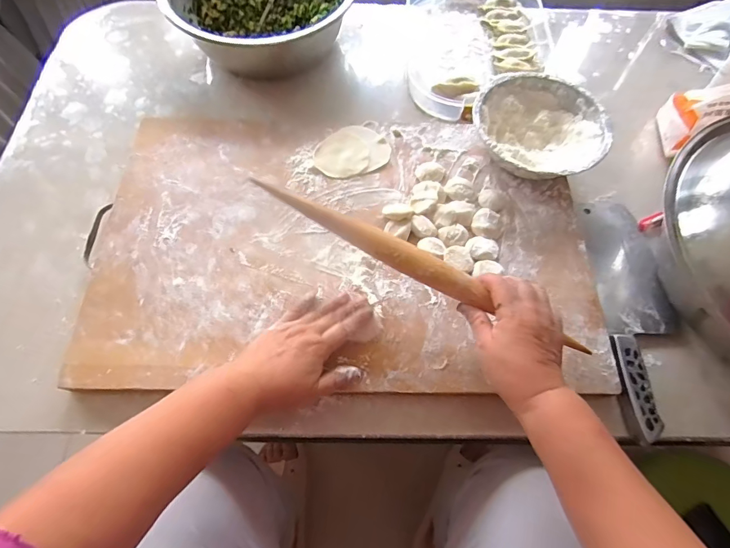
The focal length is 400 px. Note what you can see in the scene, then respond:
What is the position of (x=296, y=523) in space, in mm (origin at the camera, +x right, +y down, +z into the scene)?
(-120, 438, 712)

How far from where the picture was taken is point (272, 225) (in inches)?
18.83

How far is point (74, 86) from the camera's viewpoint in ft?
1.95

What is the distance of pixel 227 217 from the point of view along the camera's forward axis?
1.587 ft

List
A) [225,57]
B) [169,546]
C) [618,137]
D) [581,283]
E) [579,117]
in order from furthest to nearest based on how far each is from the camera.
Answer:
[618,137] > [225,57] > [579,117] > [581,283] > [169,546]

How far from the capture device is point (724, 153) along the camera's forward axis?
0.41 m

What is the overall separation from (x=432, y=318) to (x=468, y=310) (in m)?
0.05

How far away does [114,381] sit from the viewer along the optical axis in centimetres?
40.0

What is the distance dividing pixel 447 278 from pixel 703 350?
30.5 centimetres

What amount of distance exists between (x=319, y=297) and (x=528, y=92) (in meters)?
0.39

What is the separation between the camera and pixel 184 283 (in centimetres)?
44.7

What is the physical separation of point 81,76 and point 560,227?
70.4cm

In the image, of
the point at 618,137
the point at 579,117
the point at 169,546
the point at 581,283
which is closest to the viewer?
the point at 169,546

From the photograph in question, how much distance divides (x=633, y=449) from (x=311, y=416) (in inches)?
19.58

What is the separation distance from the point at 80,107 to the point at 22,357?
0.36 m

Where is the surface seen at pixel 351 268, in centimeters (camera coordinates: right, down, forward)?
(-1.6, -0.6, 46.0)

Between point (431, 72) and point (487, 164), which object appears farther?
point (431, 72)

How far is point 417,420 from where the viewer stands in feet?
1.35

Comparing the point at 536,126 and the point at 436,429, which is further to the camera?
the point at 536,126

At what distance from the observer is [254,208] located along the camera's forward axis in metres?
0.49

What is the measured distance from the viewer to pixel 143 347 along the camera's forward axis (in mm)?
417

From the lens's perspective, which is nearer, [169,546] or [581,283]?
[169,546]

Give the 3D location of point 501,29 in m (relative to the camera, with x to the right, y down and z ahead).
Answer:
(0.216, -0.387, 0.642)
